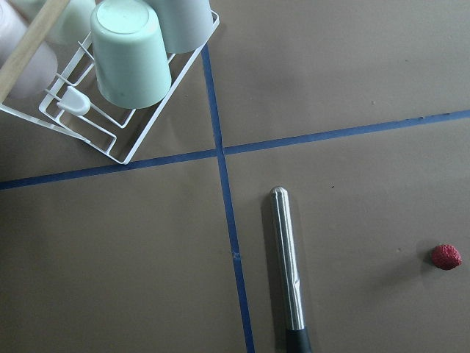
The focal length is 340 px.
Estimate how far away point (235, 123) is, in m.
0.439
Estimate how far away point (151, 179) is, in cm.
43.6
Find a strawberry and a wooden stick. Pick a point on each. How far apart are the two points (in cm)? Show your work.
Strawberry: pixel (446, 257), depth ~ 40.5 cm
Wooden stick: pixel (45, 20), depth ~ 28.5 cm
Difference in the image plane ~ 46.9 cm
Depth difference = 40.5 - 28.5 = 12.0 cm
Straight-line distance = sqrt(difference in the image plane**2 + depth difference**2) = sqrt(46.9**2 + 12.0**2) = 48.4 cm
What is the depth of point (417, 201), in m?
0.433
